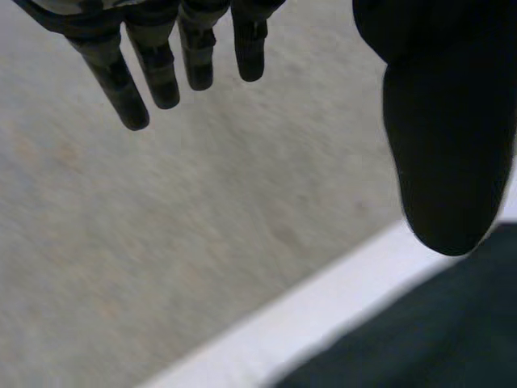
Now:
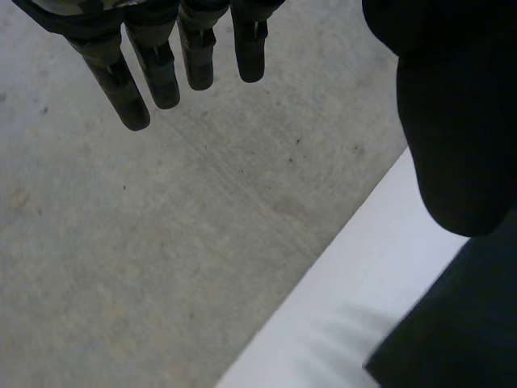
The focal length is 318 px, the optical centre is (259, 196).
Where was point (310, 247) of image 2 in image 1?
[292, 276]
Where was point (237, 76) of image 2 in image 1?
[282, 109]
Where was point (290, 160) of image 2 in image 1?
[303, 198]
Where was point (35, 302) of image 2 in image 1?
[49, 246]
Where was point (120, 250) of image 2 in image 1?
[135, 226]
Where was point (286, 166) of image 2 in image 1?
[296, 201]
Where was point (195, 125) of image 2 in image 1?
[233, 140]
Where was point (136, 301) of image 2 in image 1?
[133, 274]
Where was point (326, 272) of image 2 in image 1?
[300, 304]
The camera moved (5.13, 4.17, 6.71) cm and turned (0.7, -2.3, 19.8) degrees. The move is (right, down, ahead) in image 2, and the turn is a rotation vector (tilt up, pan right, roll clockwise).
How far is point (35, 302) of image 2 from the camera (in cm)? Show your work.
Same point in image 1: (49, 246)
Lens distortion: small
With the camera's turn undone = (49, 246) rotated by (-0.7, 2.3, -19.8) degrees = (95, 313)
Disparity in x = 95 - 35 = 60 px
Pixels from centre = 95 - 259 = -164 px
Depth = (focal length × move right - pixels from centre × move ahead) / disparity = (318 × 5.13 - (-164) × 6.71) / 60 = (1631.34 - (-1100.44)) / 60 = 2731.78 / 60 = 45.5 cm
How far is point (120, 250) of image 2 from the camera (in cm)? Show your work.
Same point in image 1: (135, 226)
Lens distortion: small
With the camera's turn undone = (135, 226) rotated by (-0.7, 2.3, -19.8) degrees = (167, 267)
Disparity in x = 167 - 120 = 47 px
Pixels from centre = 167 - 259 = -92 px
Depth = (focal length × move right - pixels from centre × move ahead) / disparity = (318 × 5.13 - (-92) × 6.71) / 47 = (1631.34 - (-617.32)) / 47 = 2248.66 / 47 = 47.8 cm
